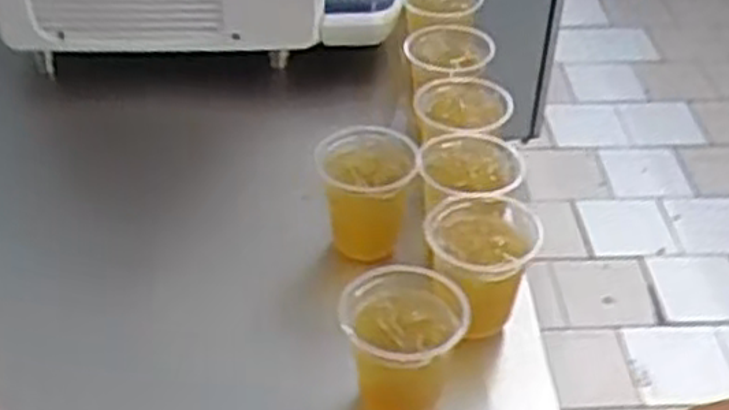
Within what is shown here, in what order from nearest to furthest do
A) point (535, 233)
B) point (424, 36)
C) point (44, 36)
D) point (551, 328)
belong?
point (535, 233), point (424, 36), point (44, 36), point (551, 328)

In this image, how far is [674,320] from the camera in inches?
77.00

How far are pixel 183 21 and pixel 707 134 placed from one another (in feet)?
5.438

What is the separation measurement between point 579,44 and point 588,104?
0.715 feet

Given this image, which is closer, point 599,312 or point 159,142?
point 159,142

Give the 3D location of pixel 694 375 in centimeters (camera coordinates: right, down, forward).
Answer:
(63.9, 33.0, 187.9)

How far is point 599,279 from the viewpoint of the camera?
2.005 metres

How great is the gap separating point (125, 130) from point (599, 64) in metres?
1.711

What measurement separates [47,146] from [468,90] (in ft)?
1.859

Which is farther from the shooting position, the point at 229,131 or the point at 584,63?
the point at 584,63

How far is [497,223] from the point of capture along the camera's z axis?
78.3 centimetres

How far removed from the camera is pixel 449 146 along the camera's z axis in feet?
2.760

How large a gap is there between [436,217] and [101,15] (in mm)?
510

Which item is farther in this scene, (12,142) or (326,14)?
(12,142)

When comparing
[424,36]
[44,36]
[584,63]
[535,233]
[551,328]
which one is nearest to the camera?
[535,233]

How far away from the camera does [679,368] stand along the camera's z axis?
73.90 inches

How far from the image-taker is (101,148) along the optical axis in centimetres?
119.0

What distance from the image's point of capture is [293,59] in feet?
3.587

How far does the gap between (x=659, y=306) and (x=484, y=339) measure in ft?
4.285

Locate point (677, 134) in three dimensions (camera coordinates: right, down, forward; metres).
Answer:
(0.768, -0.173, 2.362)

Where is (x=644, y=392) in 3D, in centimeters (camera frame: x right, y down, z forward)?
(53.1, 35.6, 183.6)

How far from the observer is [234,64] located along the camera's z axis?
109.0 cm

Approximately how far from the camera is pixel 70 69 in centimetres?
112.8
